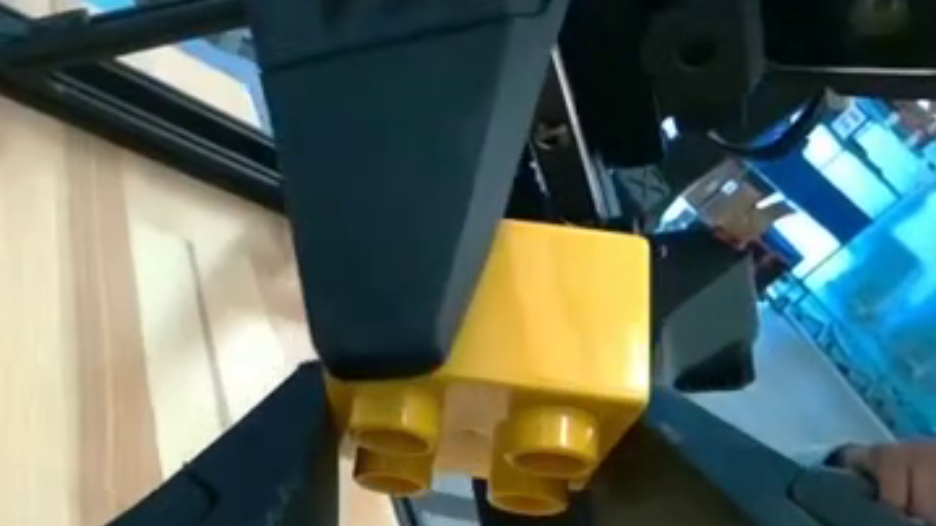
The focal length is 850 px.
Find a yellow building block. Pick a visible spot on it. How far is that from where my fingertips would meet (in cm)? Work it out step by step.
Where the fingertips would meet: pixel (472, 405), depth ≈ 11.0 cm
Yellow building block: pixel (520, 417), depth ≈ 8.8 cm
Ahead = object depth - fingertip depth = 8.8 - 11.0 = -2.2 cm
Right of the fingertips ≈ 0.3 cm
Down from the fingertips ≈ -0.2 cm
Total distance = √(ahead² + right² + down²) = √((-2.2)² + 0.3² + (-0.2)²) = 2.2 cm
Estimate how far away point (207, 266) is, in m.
0.505
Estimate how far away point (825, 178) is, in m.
4.587
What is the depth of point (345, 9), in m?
0.094
